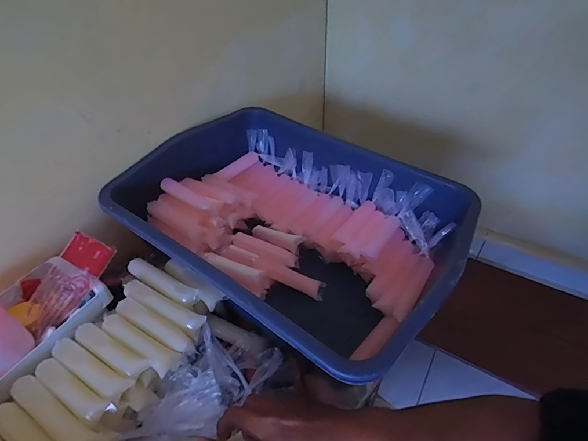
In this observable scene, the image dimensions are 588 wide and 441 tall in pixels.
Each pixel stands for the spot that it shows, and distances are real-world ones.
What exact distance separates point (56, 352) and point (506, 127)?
90.8 centimetres

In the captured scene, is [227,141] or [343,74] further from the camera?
[343,74]

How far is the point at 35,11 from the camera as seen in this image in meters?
0.440

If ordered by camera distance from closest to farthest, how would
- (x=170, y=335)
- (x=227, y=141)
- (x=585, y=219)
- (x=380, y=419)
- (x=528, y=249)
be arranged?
(x=380, y=419) < (x=170, y=335) < (x=227, y=141) < (x=585, y=219) < (x=528, y=249)

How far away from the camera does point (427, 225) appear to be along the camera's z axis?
576 millimetres

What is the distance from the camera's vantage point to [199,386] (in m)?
0.424

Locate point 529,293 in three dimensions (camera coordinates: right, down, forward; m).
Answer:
(0.659, 0.205, 0.999)

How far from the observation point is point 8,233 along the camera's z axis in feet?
1.503

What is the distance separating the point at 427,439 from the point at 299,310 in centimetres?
25.1

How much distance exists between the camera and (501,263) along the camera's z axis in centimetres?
105.5

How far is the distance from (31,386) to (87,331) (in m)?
0.075

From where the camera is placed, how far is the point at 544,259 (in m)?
1.028

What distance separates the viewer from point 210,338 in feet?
1.538

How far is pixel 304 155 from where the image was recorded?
2.207 feet

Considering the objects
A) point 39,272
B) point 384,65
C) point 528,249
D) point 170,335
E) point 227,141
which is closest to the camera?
point 170,335

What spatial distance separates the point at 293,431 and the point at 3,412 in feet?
1.012

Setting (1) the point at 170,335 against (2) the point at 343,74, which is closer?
(1) the point at 170,335

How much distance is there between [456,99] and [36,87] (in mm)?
729

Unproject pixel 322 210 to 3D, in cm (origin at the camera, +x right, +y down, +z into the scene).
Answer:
(5.5, -1.9, 69.6)

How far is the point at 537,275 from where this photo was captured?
3.367 ft

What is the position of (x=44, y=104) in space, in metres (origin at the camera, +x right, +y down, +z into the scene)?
(-0.321, -0.150, 0.463)

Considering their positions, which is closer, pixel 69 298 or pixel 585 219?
pixel 69 298

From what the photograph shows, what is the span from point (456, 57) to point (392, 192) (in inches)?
9.91
